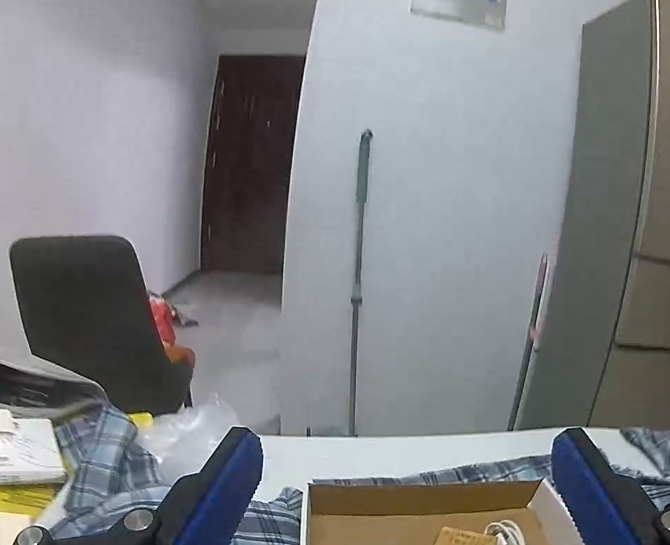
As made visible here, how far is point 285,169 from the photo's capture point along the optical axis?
12.812 feet

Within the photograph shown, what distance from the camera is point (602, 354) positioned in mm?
998

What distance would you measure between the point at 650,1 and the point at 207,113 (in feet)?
12.280

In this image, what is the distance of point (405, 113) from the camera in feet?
4.282

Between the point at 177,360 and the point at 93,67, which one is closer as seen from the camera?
the point at 177,360

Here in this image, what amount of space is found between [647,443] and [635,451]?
22 millimetres

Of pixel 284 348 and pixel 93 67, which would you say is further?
pixel 93 67

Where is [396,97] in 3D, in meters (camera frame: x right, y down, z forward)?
(0.182, -0.569, 1.296)

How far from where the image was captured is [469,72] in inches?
49.63

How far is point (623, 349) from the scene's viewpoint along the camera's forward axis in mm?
928

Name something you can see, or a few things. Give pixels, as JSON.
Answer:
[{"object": "shallow cardboard box", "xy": [563, 522]}]

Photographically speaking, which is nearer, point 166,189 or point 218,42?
point 166,189

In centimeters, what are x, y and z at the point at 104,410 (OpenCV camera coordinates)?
(-26.0, 14.1, 40.5)

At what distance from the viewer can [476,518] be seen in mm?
344

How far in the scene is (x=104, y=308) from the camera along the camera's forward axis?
32.33 inches

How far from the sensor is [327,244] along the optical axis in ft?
4.579

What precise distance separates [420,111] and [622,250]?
2.475 ft

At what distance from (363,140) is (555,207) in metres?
0.696
